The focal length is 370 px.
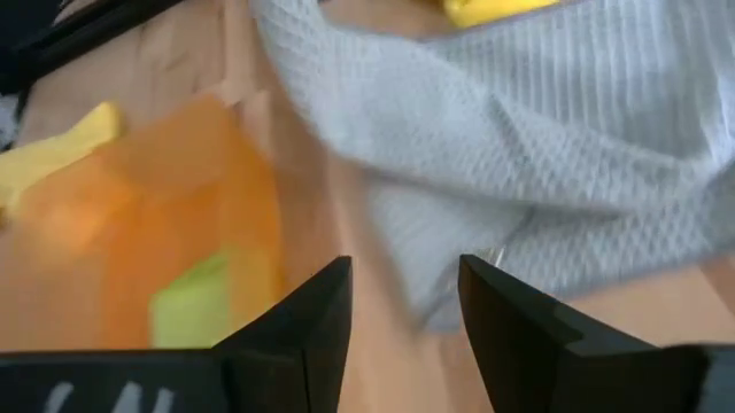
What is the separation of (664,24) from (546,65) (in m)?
0.07

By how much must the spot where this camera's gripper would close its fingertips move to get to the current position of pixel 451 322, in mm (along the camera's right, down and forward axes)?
(33, 44, 96)

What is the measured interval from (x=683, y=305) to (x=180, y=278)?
292 millimetres

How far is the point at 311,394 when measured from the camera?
0.206 ft

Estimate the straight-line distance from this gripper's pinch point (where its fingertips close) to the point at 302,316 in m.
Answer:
0.05

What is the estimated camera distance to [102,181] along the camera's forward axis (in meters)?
0.31

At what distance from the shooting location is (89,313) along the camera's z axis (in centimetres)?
29.6

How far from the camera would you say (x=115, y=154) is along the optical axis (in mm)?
294

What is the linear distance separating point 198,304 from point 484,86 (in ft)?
0.78

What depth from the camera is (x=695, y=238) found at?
0.602 ft

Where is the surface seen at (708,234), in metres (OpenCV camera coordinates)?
(0.165, 0.013, 0.182)

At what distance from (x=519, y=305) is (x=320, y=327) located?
0.04m

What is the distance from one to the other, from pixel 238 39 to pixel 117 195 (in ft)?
0.64

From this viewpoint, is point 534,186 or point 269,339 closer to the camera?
point 269,339

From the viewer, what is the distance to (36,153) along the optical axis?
0.38m

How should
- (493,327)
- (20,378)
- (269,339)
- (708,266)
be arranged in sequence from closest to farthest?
(20,378)
(269,339)
(493,327)
(708,266)

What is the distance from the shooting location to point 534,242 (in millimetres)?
208

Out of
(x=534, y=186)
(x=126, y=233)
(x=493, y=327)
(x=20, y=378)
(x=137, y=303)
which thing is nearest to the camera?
(x=20, y=378)

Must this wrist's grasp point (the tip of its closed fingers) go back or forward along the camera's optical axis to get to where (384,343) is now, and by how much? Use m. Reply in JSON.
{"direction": "forward", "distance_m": 0.104}

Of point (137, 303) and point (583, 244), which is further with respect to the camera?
point (137, 303)

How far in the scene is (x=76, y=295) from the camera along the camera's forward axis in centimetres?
30.8

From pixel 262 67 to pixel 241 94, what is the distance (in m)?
0.03

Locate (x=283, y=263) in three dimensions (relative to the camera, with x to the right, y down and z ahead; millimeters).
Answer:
(-62, 38, 257)

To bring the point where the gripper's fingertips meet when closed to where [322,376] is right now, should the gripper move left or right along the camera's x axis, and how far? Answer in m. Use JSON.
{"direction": "left", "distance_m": 0.020}

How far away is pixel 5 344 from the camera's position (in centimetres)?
31.5

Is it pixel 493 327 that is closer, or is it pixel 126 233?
pixel 493 327

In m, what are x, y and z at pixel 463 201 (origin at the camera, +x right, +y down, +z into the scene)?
(0.056, -0.005, 0.232)
